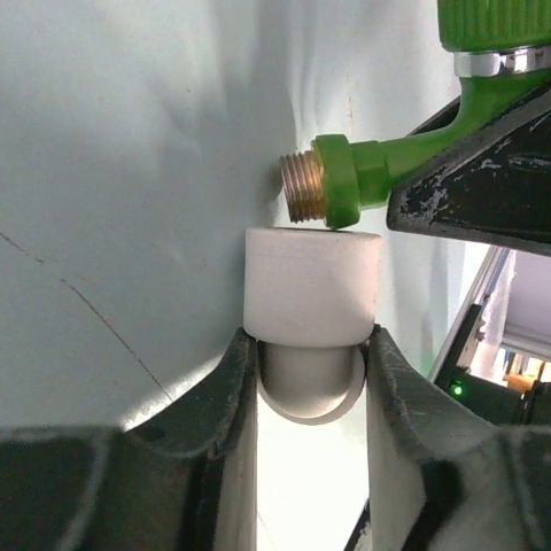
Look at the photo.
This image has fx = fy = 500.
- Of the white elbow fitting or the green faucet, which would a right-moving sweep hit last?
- The green faucet
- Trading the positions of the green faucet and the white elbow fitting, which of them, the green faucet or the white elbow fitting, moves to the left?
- The green faucet
